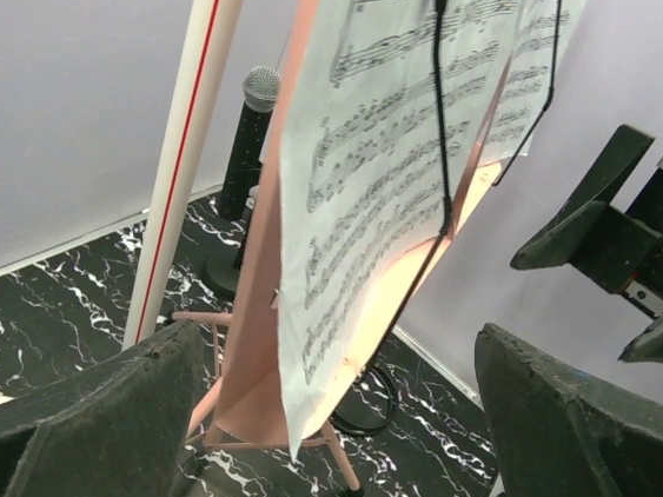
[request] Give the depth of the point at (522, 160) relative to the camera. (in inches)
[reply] 29.5 in
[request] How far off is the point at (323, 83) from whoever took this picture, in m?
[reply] 0.130 m
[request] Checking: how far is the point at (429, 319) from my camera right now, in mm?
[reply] 940 mm
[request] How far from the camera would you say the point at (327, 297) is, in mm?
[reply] 206 mm
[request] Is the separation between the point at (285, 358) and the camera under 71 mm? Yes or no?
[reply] no
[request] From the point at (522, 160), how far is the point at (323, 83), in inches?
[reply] 27.1 in
